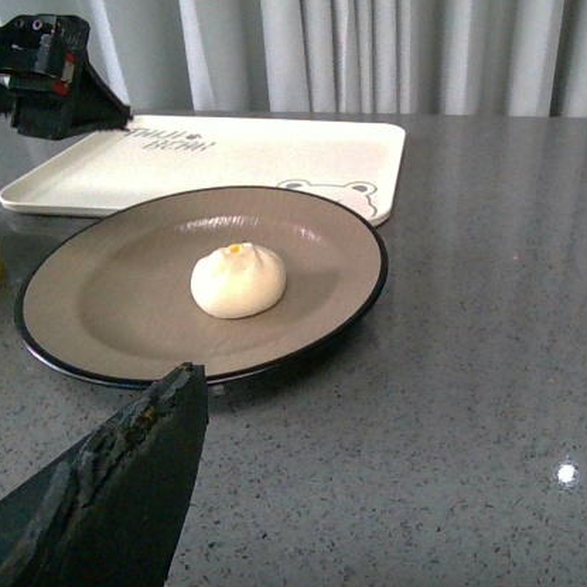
Compared with the jaws, is the taupe plate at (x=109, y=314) on the left or the right? Answer: left
Give me the range from the camera to the taupe plate. In cm, please. A rough figure will do. Answer: 34
